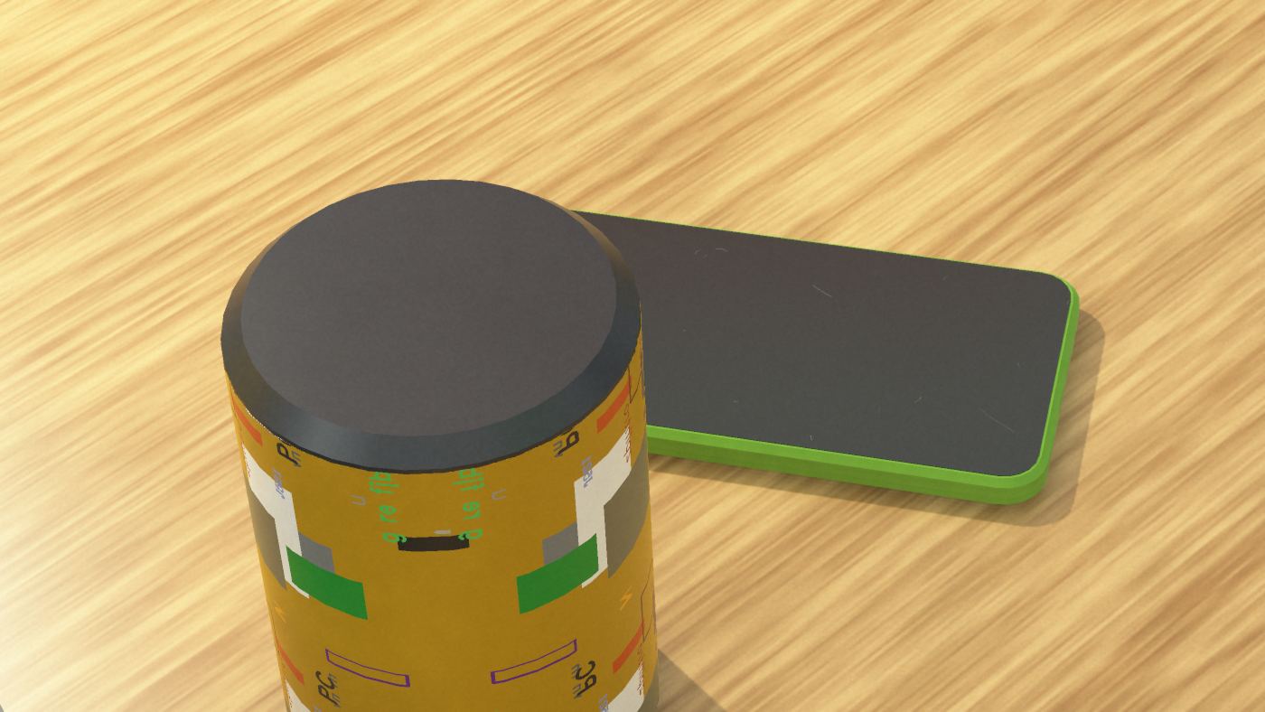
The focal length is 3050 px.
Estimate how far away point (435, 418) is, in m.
0.513
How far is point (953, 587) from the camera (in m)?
0.627
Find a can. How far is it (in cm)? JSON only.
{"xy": [447, 455], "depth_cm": 51.0}
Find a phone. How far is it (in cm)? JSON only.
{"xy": [848, 360], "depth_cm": 66.5}
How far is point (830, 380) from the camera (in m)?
0.661
